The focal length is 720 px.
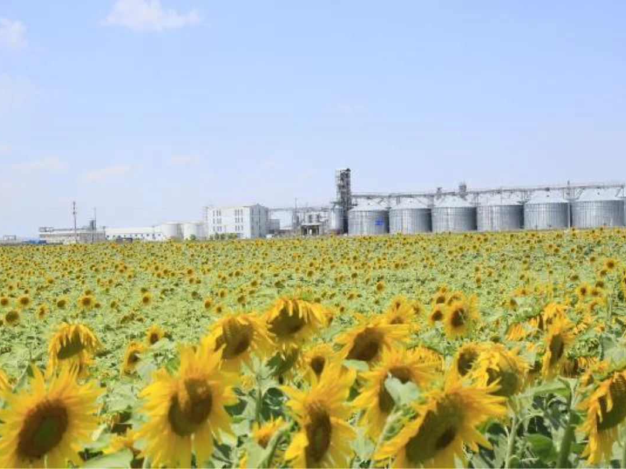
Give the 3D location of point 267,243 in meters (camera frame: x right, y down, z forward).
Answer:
(-1.79, 0.33, 27.92)

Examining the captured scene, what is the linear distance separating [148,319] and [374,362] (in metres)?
9.22

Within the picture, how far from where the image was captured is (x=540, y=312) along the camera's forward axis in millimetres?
2976

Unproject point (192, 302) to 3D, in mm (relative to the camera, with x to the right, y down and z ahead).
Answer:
(-2117, 1197, 12531)

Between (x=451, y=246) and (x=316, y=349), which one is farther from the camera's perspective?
(x=451, y=246)

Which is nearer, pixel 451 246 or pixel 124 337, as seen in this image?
pixel 124 337

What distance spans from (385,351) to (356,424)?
0.66ft

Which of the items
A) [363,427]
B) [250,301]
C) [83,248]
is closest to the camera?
[363,427]

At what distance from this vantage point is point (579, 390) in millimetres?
1596

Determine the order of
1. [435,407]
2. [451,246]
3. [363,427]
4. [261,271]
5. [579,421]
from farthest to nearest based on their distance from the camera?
1. [451,246]
2. [261,271]
3. [579,421]
4. [363,427]
5. [435,407]

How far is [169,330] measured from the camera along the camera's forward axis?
8268 millimetres

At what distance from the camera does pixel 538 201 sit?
7306 cm

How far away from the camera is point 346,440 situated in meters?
1.34

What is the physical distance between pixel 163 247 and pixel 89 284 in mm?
11676

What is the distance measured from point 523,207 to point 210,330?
244ft

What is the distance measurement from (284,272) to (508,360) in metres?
14.9

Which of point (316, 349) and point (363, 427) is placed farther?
point (316, 349)

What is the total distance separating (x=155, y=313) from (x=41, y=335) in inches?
87.2

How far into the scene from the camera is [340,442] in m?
1.33

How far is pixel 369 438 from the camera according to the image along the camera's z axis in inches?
65.3

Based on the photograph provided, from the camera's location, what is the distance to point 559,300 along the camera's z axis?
848cm

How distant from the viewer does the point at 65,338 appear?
8.61 ft

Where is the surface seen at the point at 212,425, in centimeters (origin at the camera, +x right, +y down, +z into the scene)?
(-19, 36, 136)
